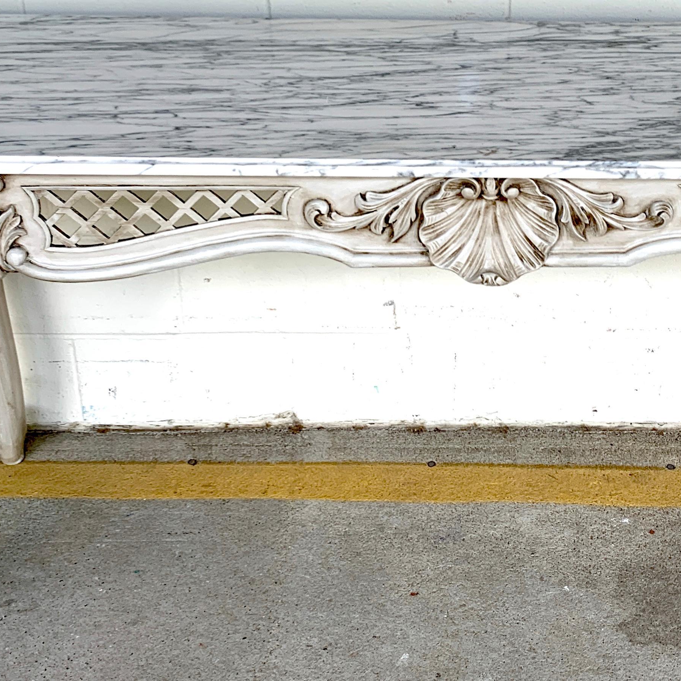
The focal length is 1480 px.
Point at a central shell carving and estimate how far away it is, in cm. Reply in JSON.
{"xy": [487, 221], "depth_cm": 175.1}
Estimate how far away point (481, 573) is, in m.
2.32
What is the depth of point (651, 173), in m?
1.68
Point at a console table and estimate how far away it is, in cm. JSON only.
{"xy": [477, 188], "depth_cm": 171.9}
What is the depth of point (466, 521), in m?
2.44
